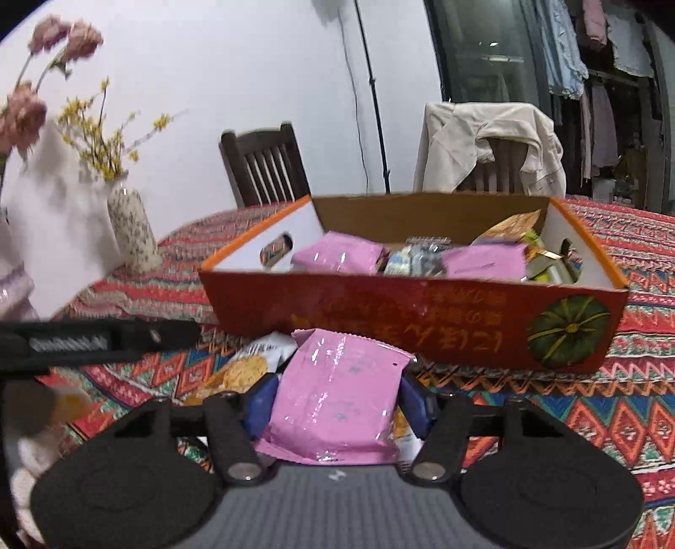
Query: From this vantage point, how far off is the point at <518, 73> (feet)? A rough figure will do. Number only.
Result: 4
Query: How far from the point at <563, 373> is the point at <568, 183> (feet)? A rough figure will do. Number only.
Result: 11
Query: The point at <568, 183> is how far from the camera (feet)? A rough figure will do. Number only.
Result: 8
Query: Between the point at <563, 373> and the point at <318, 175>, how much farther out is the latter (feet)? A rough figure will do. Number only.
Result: 4
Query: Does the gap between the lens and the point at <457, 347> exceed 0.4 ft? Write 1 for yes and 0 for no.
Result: 1
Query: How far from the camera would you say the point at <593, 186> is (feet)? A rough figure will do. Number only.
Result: 8
